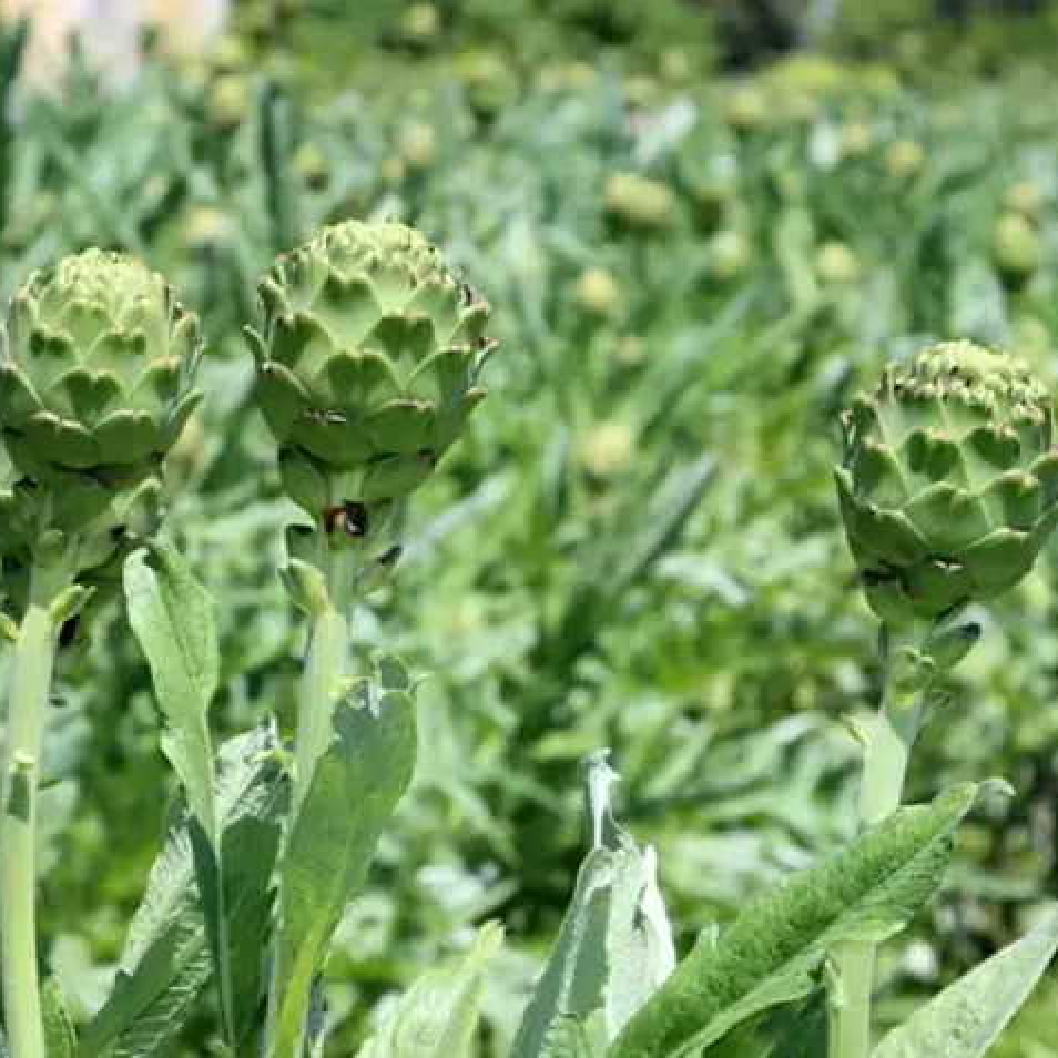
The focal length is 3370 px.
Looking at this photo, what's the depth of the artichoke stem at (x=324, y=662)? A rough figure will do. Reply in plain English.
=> 1.3 m or so.
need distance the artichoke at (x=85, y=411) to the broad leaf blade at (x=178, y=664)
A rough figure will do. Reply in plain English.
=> Somewhere around 0.1 m.
